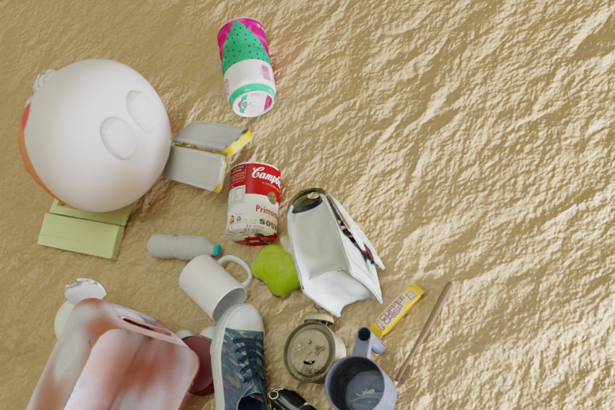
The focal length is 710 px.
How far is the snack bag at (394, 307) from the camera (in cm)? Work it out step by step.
Opposite edges: (420, 287), (373, 334)
True size: about 9.9 cm
Size in pixels = sqrt((420 - 373)^2 + (334 - 287)^2) = 66 px
Depth = focal length * true size / size in pixels = 710 * 9.9 / 66 = 106.5 cm
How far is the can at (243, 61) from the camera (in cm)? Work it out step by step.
Opposite edges: (239, 18), (256, 116)
True size: about 17.9 cm
Size in pixels = sqrt((256 - 239)^2 + (116 - 18)^2) = 99 px
Depth = focal length * true size / size in pixels = 710 * 17.9 / 99 = 128.4 cm
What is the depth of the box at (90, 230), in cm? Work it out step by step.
Opposite edges: (43, 217), (124, 233)
True size: about 15.8 cm
Size in pixels = sqrt((124 - 43)^2 + (233 - 217)^2) = 83 px
Depth = focal length * true size / size in pixels = 710 * 15.8 / 83 = 135.2 cm
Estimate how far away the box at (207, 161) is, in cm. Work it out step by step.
Opposite edges: (163, 176), (251, 132)
True size: about 17.3 cm
Size in pixels = sqrt((251 - 163)^2 + (176 - 132)^2) = 98 px
Depth = focal length * true size / size in pixels = 710 * 17.3 / 98 = 125.3 cm
